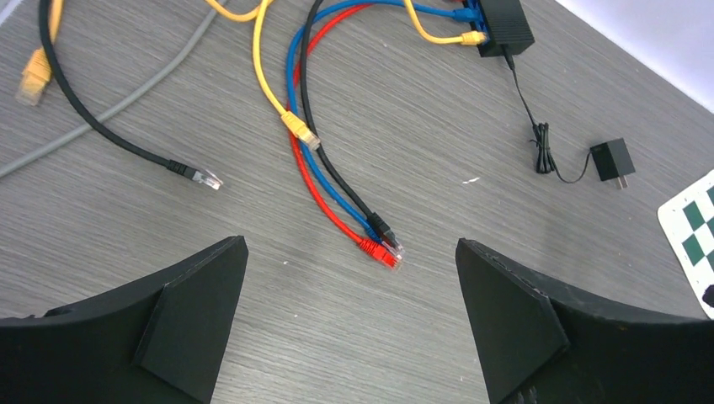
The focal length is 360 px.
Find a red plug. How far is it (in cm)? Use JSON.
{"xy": [378, 252], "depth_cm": 33.0}
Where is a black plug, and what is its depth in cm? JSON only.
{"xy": [610, 155], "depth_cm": 45.9}
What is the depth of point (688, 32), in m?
0.51
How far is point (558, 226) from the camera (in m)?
0.43
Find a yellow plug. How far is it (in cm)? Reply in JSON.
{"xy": [38, 71], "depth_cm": 26.4}
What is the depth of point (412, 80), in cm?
40.1
